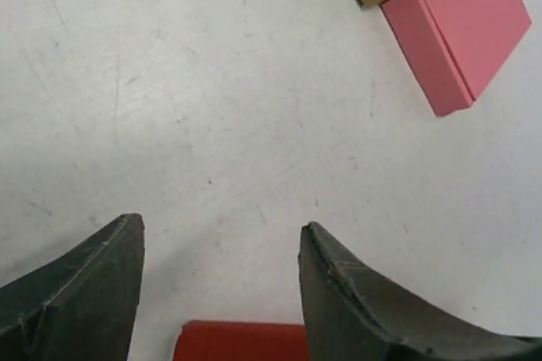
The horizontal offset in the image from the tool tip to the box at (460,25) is 139 mm to the right.
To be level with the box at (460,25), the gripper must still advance 196 mm.
